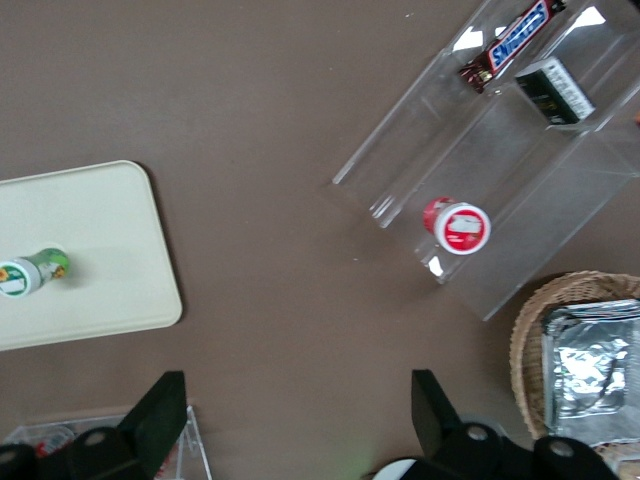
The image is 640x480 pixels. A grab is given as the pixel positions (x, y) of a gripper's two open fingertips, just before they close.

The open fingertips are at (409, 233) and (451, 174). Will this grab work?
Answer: No

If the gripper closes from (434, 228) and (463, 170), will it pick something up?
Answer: No

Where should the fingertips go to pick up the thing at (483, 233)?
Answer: [[436, 252], [473, 196]]

